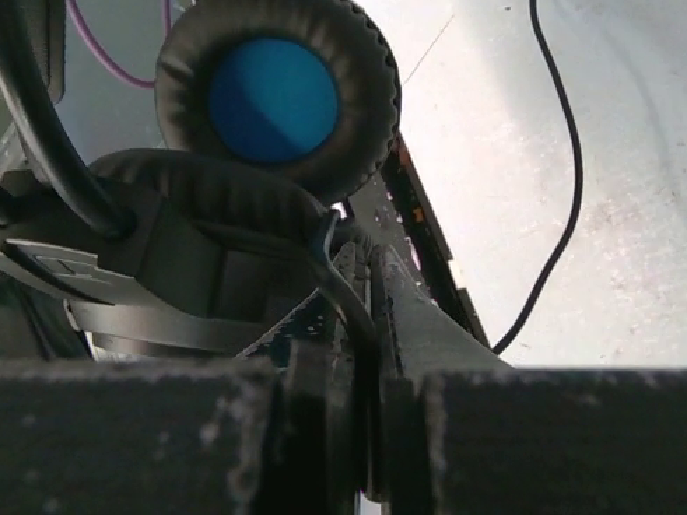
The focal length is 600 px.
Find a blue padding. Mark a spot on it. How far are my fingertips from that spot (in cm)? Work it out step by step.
Where the fingertips would meet: pixel (368, 252), depth: about 14.9 cm
Blue padding: pixel (273, 94), depth: about 24.1 cm
Forward = object depth - fingertip depth = 24.1 - 14.9 = 9.2 cm
Right of the fingertips: about -3.8 cm
Down from the fingertips: about -5.2 cm
Straight-line distance = sqrt(forward^2 + right^2 + down^2) = sqrt(9.2^2 + (-3.8)^2 + (-5.2)^2) = 11.2 cm
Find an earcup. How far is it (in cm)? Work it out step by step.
Position in the image: (319, 28)
Edge pixels: (167, 39), (398, 122)
Apparent size = sqrt((398 - 167)^2 + (122 - 39)^2) = 245 px
Actual size: about 9.7 cm
Distance = focal length * actual size / apparent size = 600 * 9.7 / 245 = 23.8 cm
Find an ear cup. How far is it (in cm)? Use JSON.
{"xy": [224, 193], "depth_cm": 16.2}
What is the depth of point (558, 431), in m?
0.031
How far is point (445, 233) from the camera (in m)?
0.403
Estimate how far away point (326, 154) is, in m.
0.239
